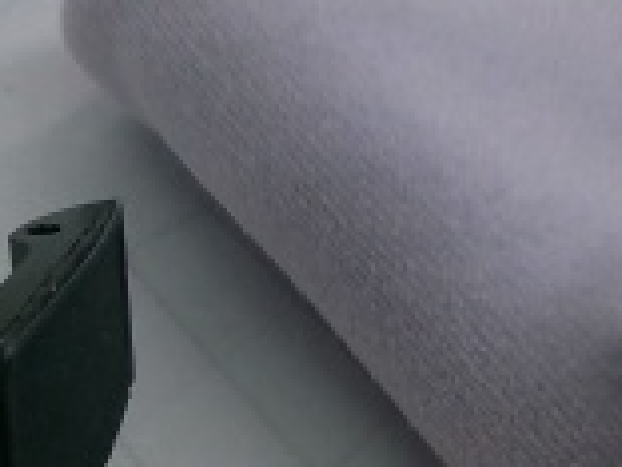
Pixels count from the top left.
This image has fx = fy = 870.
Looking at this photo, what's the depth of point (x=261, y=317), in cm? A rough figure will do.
14 cm
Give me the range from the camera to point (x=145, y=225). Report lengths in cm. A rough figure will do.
15 cm
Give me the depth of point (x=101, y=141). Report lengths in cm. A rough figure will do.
16 cm
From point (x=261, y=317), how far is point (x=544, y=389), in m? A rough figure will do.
0.05 m
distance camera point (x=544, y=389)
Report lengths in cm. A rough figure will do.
11 cm
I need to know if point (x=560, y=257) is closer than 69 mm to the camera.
no
